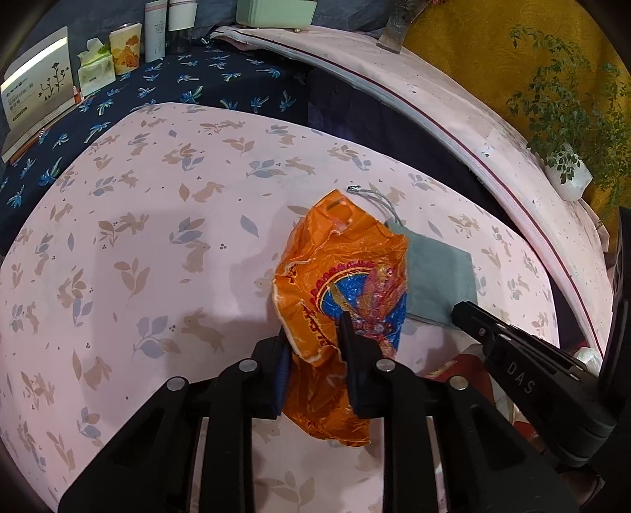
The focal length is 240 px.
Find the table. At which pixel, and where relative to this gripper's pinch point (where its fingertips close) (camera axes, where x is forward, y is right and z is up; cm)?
[157, 237], offset (1.3, -11.1, 4.8)

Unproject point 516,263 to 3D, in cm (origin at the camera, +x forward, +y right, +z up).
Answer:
(22.8, 25.2, -0.9)

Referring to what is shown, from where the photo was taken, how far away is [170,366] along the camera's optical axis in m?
0.106

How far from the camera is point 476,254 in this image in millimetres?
208

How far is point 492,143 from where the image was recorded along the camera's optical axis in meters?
0.323

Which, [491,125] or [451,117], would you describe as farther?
[491,125]

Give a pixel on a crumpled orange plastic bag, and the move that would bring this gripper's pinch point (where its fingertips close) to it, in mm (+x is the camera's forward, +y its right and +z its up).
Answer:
(343,272), offset (7, 16, 25)

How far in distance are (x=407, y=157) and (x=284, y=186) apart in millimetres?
326

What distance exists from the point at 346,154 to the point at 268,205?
10.7 centimetres

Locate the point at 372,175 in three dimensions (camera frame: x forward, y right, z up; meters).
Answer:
(0.220, 0.054, 0.077)

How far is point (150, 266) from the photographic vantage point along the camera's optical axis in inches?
5.22

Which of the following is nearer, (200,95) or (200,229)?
(200,229)

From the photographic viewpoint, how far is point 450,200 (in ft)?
0.787

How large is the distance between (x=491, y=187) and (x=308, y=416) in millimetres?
352

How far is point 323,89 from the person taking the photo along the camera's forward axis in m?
0.489

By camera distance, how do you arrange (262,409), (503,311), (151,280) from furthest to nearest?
(503,311) → (151,280) → (262,409)

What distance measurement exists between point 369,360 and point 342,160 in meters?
0.190

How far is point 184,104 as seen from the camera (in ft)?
0.800

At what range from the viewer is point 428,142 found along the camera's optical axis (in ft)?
1.035
